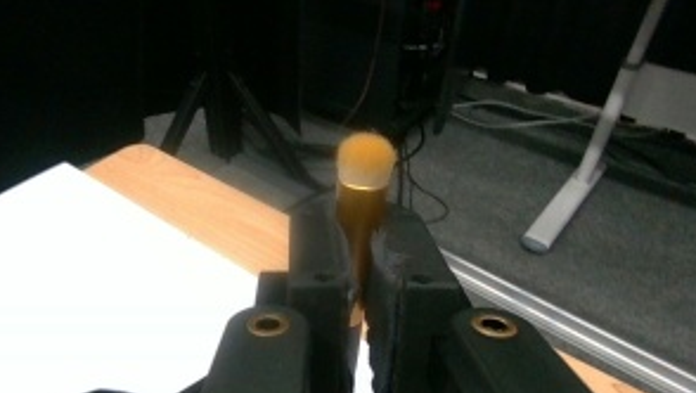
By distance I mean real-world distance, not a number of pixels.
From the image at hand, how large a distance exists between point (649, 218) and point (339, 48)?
3.385 feet

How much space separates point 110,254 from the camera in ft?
1.428

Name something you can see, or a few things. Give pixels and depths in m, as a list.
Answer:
- brush [356,216]: 0.095 m

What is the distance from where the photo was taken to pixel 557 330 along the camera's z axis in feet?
3.912

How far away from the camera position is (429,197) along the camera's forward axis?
159.3 centimetres

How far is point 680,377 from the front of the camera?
1.121 m

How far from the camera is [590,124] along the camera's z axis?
6.365ft

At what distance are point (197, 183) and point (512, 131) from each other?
155.9 cm

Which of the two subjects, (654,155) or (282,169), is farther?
(654,155)

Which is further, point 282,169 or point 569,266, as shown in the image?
point 282,169

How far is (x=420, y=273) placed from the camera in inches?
3.11

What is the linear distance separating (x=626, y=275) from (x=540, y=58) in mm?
997

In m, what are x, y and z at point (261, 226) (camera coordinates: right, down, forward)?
(-0.087, 0.030, 0.510)

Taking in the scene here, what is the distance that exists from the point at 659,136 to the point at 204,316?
1.966 meters

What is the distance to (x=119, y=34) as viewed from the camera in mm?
1149

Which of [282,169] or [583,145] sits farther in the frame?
[583,145]

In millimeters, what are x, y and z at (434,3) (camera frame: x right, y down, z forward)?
(267, -606, 1684)

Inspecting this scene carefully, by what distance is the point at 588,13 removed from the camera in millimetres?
1892
